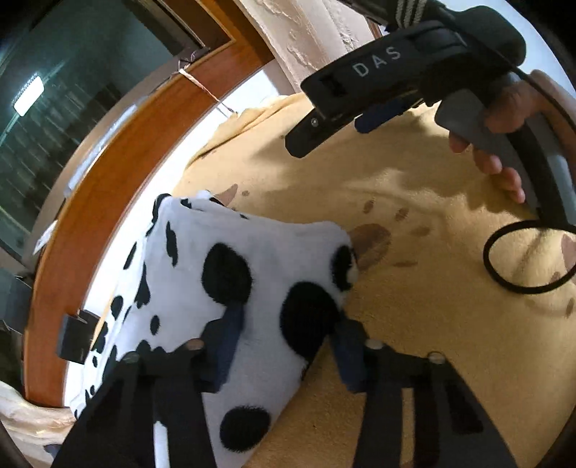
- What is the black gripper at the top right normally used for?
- It is normally used for grasping and picking up objects.
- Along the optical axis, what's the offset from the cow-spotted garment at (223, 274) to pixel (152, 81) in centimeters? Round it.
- roughly 20 centimetres
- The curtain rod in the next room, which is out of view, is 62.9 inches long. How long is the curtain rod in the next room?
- The curtain rod is 62.9 inches long.
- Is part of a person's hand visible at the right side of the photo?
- Yes, some fingers are visible at the right side.
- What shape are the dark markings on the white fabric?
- They are rounded, irregular blotches.
